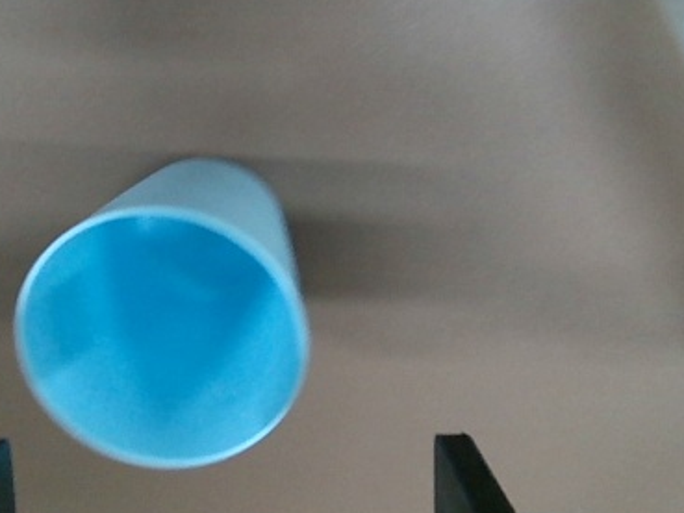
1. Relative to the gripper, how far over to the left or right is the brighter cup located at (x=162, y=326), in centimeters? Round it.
Left by 3 centimeters
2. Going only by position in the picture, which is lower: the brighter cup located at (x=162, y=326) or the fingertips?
The fingertips
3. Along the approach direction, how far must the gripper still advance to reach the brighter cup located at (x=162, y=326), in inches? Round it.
4 inches
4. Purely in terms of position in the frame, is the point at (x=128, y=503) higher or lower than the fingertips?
Lower
